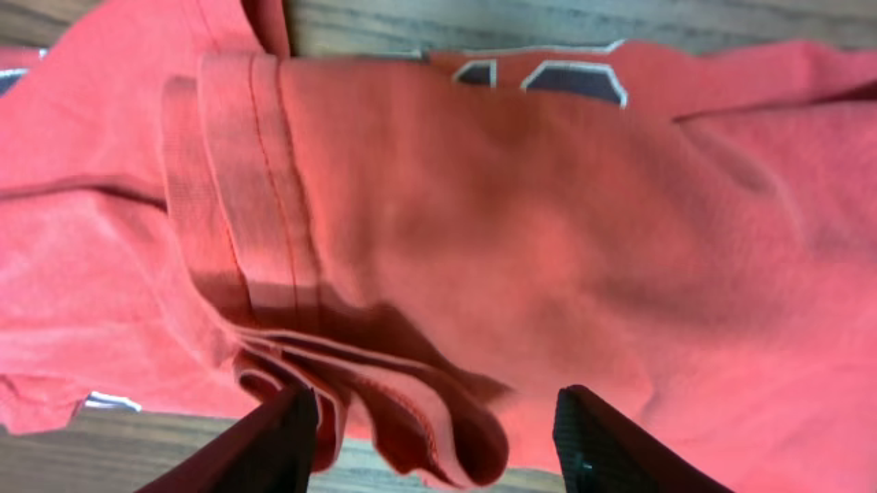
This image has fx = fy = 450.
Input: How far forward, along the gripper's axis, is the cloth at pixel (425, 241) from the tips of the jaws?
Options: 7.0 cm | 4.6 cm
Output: 4.6 cm
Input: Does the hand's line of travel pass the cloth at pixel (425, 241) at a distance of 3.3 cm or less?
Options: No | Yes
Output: Yes
